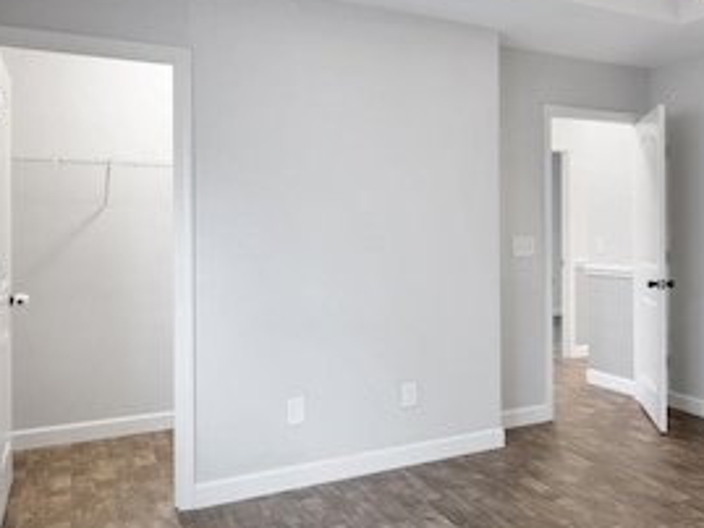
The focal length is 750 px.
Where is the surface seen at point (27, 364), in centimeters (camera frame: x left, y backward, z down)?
(177, -491, 56)

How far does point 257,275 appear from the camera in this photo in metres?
3.81

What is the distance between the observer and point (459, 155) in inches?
164

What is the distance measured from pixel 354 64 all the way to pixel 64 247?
2149 mm

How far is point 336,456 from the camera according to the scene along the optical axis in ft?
13.1

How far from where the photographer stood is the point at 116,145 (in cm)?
502

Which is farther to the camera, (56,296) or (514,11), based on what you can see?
(56,296)

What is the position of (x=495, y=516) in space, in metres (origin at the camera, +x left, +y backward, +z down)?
(-0.65, -3.32, 1.11)

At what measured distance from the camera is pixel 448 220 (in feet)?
13.7

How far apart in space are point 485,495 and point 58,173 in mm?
3135

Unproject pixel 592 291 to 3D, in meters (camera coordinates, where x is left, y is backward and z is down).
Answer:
(-1.92, -5.74, 0.23)

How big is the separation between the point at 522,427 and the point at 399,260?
145 cm

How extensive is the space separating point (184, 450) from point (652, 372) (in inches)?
109

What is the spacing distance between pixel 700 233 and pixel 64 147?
3.98 metres

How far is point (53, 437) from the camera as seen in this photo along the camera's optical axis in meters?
4.95

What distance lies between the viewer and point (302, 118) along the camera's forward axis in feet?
12.6

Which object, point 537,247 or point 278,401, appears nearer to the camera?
point 278,401

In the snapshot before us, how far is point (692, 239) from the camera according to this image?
15.4 feet

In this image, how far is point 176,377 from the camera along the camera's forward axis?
3731 mm

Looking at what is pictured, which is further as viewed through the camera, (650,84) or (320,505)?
(650,84)

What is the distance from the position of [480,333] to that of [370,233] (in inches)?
34.6
